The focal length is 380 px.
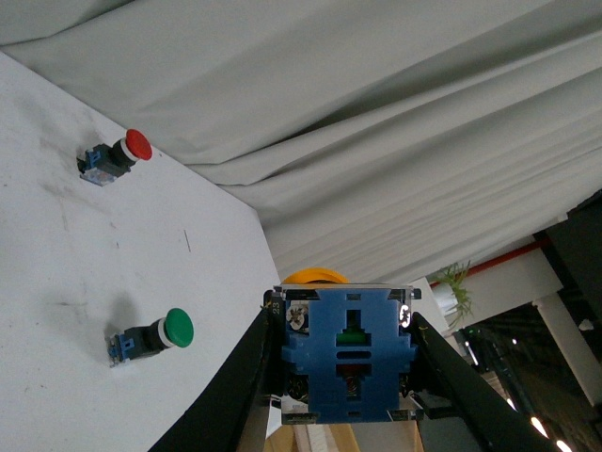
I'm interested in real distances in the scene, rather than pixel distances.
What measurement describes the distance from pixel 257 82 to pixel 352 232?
0.669 metres

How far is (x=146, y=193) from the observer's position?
530 mm

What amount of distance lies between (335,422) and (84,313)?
1.122 ft

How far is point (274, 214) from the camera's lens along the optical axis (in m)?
0.980

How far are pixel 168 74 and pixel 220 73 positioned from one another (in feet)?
0.216

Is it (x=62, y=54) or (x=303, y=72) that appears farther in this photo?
(x=303, y=72)

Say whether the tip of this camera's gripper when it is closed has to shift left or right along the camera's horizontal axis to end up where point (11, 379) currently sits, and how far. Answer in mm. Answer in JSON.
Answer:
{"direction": "left", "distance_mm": 218}

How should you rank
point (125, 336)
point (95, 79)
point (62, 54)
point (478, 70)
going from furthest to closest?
point (478, 70)
point (95, 79)
point (62, 54)
point (125, 336)

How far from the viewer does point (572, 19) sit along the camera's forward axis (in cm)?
60.5

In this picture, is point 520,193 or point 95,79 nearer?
point 95,79

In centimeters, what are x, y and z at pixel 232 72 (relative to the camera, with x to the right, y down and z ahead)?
(-9.0, -20.9, 48.9)

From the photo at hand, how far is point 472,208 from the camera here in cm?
131.2

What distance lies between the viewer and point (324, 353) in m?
0.082

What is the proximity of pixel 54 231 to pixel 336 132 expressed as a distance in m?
0.479

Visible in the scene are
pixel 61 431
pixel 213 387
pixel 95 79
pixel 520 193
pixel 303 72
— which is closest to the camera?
pixel 213 387

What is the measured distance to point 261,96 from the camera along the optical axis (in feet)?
1.814

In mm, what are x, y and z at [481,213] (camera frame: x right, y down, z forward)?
(683, -69, 1419)

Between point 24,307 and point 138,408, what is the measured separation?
0.143 metres

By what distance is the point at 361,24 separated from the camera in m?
0.481

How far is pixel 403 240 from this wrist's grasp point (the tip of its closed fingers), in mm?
1355

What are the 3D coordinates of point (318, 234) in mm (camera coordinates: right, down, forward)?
(46, 7, 1019)

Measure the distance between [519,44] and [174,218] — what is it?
635 millimetres

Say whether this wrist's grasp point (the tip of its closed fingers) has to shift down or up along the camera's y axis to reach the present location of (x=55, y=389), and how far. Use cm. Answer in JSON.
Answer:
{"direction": "down", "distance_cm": 10.4}

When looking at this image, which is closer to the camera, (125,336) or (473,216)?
(125,336)

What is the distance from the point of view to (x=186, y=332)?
36.2 cm

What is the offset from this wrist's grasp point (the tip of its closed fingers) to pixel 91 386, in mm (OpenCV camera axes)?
(-192, 114, 223)

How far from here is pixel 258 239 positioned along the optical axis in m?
0.897
